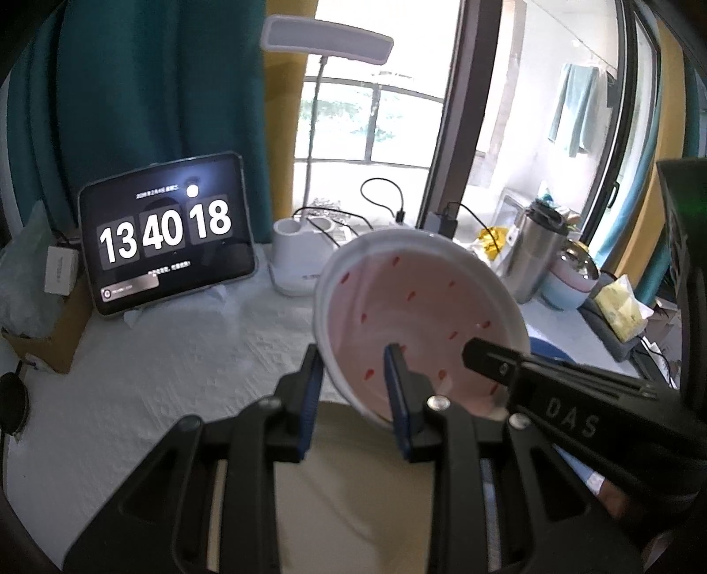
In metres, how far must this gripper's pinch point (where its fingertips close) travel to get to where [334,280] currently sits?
0.038

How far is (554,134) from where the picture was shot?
125.9 cm

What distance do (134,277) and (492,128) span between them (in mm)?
2414

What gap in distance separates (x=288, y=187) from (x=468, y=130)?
385 mm

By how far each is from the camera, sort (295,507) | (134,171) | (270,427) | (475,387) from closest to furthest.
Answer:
(270,427), (475,387), (295,507), (134,171)

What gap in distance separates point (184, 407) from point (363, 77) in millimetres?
2027

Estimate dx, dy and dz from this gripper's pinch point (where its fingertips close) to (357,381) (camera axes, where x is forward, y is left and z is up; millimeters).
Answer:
(12, -3, -18)

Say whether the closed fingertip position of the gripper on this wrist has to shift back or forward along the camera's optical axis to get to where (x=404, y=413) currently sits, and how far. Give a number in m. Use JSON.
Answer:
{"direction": "back", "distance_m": 0.055}

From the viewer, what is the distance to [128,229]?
0.249m

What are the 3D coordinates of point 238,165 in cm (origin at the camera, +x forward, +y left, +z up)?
(31.8, 15.3, 16.2)

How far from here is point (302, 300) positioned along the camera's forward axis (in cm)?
35.0

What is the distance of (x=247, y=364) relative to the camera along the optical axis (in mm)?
261

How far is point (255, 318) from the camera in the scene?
31.2cm

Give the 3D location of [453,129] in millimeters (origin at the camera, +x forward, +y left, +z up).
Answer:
(464, -210, 322)

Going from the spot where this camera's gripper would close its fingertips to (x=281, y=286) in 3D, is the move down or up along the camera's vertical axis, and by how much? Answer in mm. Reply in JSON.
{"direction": "up", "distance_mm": 33}

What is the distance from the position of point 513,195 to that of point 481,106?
207.0cm

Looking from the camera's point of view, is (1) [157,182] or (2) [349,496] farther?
(1) [157,182]

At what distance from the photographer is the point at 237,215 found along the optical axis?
0.331 metres

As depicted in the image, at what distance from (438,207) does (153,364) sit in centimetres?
58.9

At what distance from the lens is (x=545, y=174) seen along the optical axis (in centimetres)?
186.1

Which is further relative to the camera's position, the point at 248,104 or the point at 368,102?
the point at 368,102

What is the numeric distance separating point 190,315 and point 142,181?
0.188 metres

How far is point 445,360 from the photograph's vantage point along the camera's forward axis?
0.527 ft

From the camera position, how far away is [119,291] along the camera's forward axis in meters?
0.249

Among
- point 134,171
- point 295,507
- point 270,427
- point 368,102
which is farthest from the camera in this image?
point 368,102

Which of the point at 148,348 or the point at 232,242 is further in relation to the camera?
the point at 232,242

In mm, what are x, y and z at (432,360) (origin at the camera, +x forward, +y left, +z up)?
(163, -52, -48)
